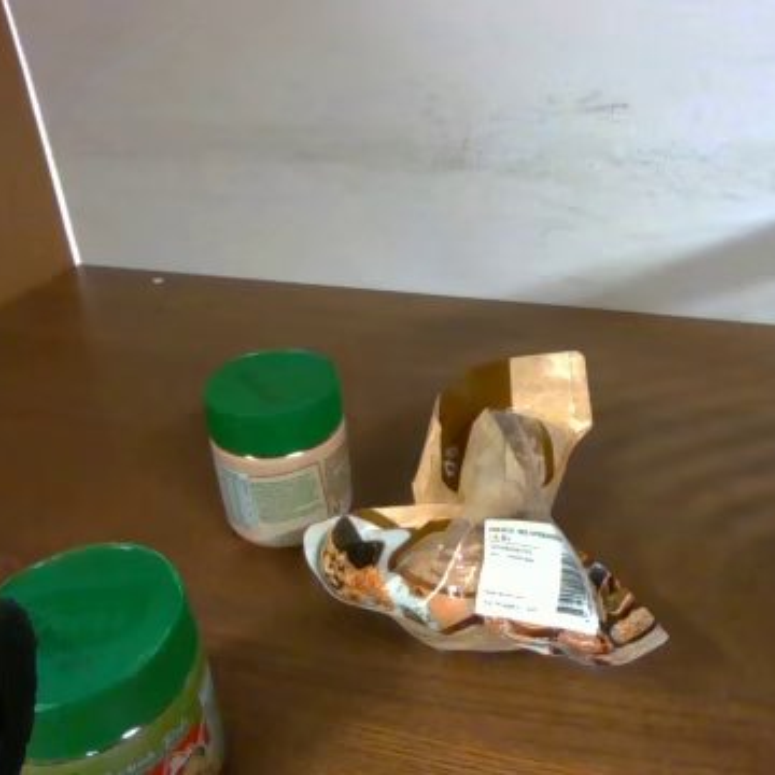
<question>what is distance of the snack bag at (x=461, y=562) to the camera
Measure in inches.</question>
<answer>about 10.9 in</answer>
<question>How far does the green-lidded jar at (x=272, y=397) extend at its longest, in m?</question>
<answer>about 0.100 m</answer>
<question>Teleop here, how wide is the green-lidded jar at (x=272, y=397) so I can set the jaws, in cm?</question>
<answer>about 6.2 cm</answer>
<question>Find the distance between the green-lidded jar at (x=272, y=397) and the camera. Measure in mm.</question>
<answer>about 334 mm</answer>
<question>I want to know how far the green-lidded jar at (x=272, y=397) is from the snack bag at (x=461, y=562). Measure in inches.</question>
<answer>about 4.9 in</answer>
